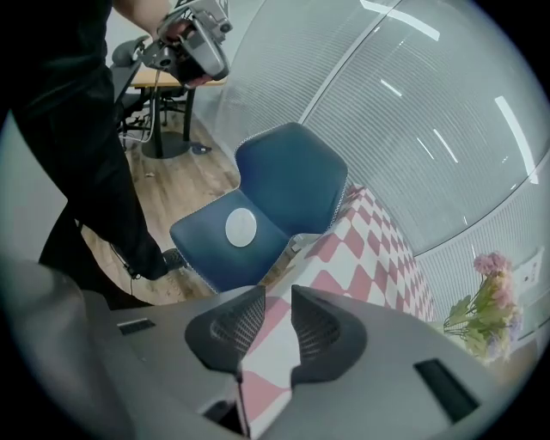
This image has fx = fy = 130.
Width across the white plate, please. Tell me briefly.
The breadth of the white plate is about 13.2 centimetres.
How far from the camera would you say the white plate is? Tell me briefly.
From the viewpoint of this photo, the white plate is 54.4 centimetres away.
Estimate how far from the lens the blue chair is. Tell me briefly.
From the lens, the blue chair is about 48.8 centimetres away.
